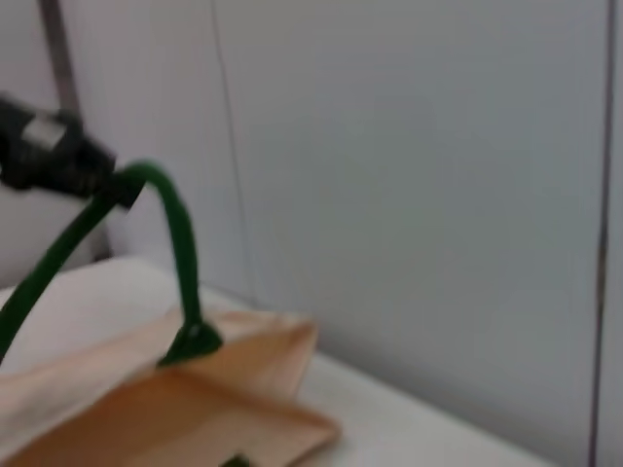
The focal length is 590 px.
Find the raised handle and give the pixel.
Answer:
(184, 244)

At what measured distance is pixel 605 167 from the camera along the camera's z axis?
1.181 feet

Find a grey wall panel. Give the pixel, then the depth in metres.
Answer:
(419, 195), 0.462 metres

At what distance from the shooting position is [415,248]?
0.479m

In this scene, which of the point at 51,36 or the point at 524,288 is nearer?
the point at 524,288

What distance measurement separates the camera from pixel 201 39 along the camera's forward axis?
0.617 metres

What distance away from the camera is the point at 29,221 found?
2.913 feet

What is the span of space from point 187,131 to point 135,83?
116mm

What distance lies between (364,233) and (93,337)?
331 mm

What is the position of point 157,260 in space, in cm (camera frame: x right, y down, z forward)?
(-22.9, 3.6, 84.1)

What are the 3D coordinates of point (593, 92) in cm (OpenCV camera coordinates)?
(16.3, -8.4, 35.3)

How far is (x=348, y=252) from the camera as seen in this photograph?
21.14 inches

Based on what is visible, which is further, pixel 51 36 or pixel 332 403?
pixel 51 36

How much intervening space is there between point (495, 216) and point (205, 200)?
0.378 meters

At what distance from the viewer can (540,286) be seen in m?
0.408

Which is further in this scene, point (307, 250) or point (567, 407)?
point (307, 250)

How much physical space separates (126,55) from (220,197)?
23.0 centimetres

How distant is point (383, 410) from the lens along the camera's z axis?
0.467m

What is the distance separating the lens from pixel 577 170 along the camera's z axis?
371 millimetres
